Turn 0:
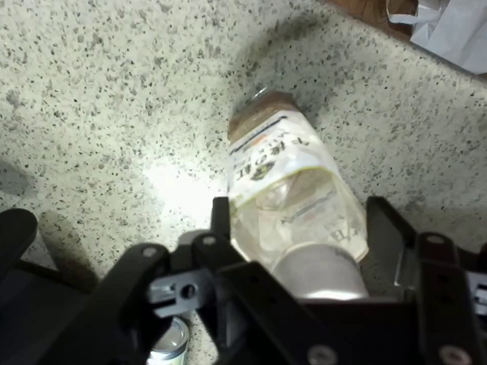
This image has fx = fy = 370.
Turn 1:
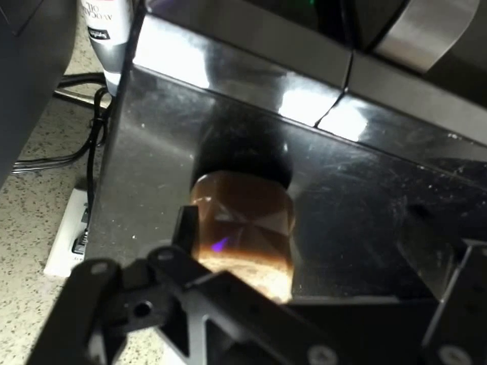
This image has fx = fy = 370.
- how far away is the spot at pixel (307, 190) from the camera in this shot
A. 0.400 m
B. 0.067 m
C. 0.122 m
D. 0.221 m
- D.
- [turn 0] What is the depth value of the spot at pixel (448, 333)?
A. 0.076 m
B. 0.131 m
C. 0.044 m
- A.
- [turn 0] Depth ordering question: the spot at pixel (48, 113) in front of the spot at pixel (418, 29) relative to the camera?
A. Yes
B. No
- A.
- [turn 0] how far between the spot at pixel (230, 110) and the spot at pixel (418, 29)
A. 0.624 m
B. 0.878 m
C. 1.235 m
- B.
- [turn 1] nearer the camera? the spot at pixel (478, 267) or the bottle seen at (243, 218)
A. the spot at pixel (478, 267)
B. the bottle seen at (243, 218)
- A.
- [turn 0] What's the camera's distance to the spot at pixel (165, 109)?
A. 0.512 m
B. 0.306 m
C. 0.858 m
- B.
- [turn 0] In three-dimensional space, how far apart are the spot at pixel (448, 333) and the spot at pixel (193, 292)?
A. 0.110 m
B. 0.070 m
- B.
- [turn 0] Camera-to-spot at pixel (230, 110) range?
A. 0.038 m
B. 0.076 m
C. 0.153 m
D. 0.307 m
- D.
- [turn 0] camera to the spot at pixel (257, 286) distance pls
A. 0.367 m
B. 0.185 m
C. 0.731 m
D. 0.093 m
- D.
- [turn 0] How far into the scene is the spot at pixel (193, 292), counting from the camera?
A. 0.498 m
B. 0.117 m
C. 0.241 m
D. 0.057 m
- B.
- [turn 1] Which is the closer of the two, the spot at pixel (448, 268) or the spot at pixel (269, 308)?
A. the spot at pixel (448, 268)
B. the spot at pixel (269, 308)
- B.
